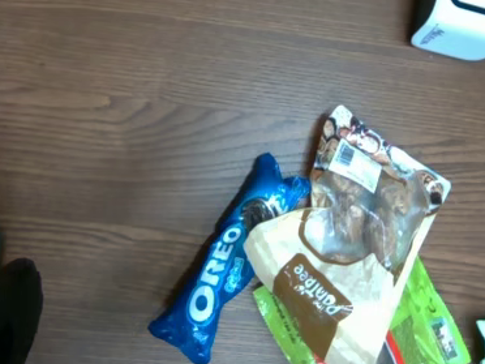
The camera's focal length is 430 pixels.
In image terms, is the green packet located at x=423, y=343 left of the end effector? Return a boolean.
Answer:
False
In image terms, is the blue Oreo packet located at x=273, y=193 left of the end effector? Return a boolean.
Answer:
False
How far forward, along the gripper's axis, is the blue Oreo packet located at x=273, y=193 from the tips of the jaws in cm? Round it.
Answer:
26
From the wrist camera's point of view, how high or low is the green packet located at x=423, y=343 relative to the gripper's aim in cm? Round it.
Answer:
down 29
